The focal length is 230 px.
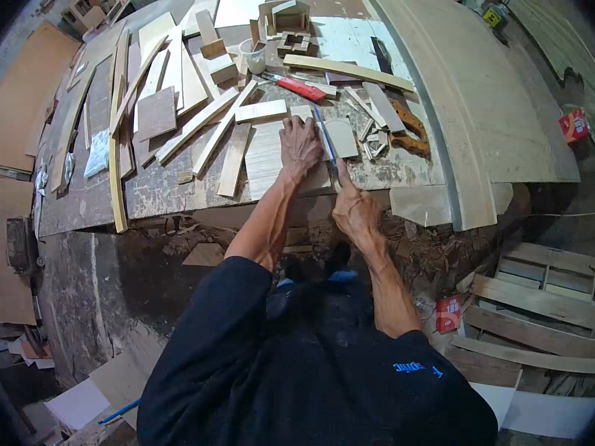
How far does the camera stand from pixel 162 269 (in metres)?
1.34

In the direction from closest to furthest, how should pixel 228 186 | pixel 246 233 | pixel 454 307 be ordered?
pixel 246 233 → pixel 228 186 → pixel 454 307

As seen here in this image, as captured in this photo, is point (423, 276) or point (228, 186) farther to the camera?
point (423, 276)

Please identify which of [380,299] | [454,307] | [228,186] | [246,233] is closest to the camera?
[246,233]

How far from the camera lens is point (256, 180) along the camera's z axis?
0.48 m

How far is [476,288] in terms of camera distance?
1198mm

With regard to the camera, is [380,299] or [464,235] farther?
[464,235]

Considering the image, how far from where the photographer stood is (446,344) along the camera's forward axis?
1.30 m

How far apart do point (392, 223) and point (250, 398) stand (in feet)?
4.50

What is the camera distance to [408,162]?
513 mm

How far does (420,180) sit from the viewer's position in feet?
1.67

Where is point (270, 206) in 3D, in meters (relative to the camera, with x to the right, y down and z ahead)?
(-0.041, -0.026, 0.350)

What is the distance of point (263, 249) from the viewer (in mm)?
314

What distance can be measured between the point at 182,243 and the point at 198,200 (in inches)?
38.30

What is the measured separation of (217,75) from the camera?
1.644 feet

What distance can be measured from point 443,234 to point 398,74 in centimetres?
119.3

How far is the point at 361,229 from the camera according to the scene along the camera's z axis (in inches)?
14.56

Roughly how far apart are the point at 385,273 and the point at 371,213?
0.347ft

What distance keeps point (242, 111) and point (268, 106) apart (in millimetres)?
62

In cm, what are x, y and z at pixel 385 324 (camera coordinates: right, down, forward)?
(14.5, 17.1, 33.5)

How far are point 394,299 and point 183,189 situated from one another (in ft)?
1.67

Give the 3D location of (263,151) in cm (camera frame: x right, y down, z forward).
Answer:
(-7.4, -15.7, 48.2)

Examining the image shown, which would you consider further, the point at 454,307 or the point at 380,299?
the point at 454,307
